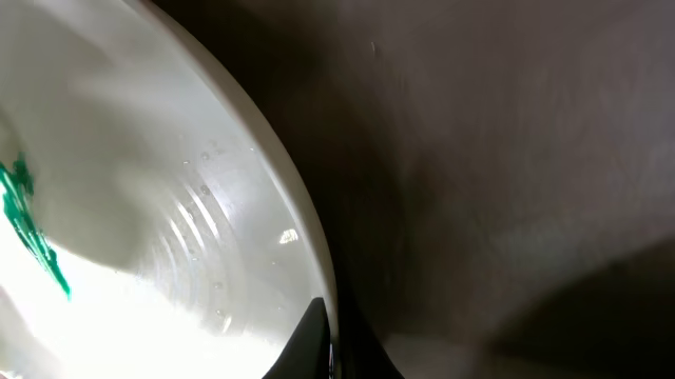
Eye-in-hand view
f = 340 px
what depth is pixel (519,223) at
Reply in plain English. Close to 7 cm.
Camera distance of pixel (74,130)? Reply in plain English. 11 cm.
Find the depth of pixel (387,271). Reply in plain English. Looks like 9 cm.
Any idea how far pixel (294,236) is from pixel (74,130)? Reply in plain English. About 8 cm.
how far is it pixel (394,245) to pixel (300,175)
Reply in plain English. That's roughly 3 cm.
